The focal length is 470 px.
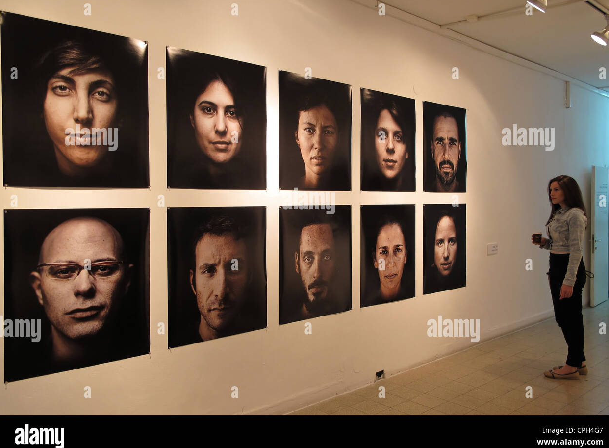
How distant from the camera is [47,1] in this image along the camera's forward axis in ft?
8.31

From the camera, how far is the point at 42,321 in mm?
2541

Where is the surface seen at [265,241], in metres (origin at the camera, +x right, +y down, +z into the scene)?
(-0.30, 0.13, 3.56)

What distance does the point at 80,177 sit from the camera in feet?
8.74

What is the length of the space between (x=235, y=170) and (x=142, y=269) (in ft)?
3.08

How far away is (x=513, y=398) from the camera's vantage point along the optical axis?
401cm

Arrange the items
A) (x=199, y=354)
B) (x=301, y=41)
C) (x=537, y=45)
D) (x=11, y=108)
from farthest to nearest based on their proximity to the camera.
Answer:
(x=537, y=45)
(x=301, y=41)
(x=199, y=354)
(x=11, y=108)

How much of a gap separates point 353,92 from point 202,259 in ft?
6.76

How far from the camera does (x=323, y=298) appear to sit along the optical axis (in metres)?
3.95

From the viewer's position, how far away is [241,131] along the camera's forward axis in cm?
339

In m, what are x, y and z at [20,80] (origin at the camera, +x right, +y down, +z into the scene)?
(-1.47, -0.74, 2.45)

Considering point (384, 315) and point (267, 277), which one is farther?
point (384, 315)

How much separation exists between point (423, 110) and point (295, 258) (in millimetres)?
2259

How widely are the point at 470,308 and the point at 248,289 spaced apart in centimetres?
324

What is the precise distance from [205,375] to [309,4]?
9.67 feet

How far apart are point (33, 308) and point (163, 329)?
77 cm

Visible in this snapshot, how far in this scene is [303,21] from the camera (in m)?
3.76

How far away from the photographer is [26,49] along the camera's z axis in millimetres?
2468

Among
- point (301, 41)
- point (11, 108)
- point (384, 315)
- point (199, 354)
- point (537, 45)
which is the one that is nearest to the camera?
point (11, 108)

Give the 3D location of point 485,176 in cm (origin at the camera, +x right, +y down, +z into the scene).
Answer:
(222, -58, 574)

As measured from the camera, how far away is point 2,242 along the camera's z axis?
242 cm

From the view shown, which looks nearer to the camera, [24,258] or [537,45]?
[24,258]
